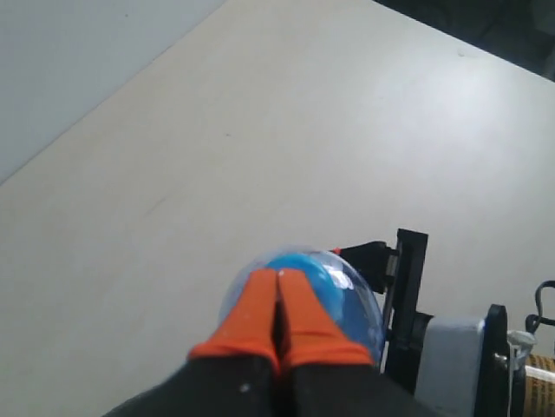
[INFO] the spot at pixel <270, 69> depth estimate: 22 inches
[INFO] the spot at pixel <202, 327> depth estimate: 15 inches
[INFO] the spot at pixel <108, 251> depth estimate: 16 inches
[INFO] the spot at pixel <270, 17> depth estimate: 25 inches
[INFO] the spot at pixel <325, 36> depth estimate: 24 inches
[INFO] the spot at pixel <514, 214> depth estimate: 19 inches
